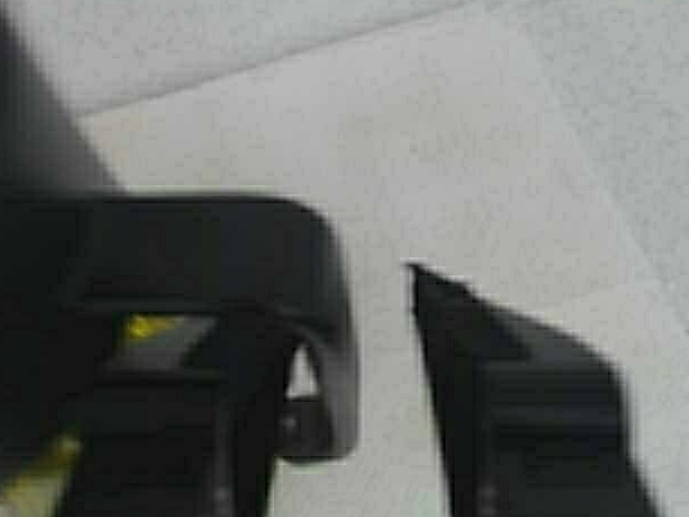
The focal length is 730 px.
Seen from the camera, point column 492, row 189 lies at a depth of 10 in.
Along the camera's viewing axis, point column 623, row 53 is 11 in out.
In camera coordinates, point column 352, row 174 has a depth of 10 in.
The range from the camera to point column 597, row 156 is 10 in.
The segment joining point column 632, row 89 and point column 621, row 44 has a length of 1 in.
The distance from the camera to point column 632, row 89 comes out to 11 in.
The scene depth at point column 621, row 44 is 11 in.
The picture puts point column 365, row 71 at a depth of 11 in.
